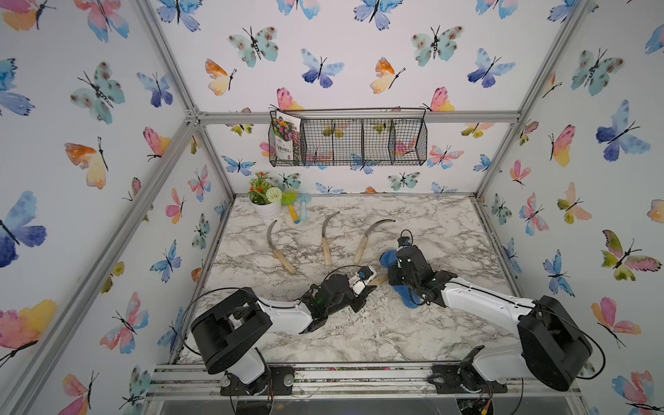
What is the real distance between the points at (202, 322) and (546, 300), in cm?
61.6
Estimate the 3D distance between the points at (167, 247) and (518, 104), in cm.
130.2
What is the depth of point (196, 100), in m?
0.92
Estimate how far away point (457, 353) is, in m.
0.81
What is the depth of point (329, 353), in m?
0.81
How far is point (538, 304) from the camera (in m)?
0.47
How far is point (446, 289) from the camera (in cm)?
59.9
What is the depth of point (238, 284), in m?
0.96
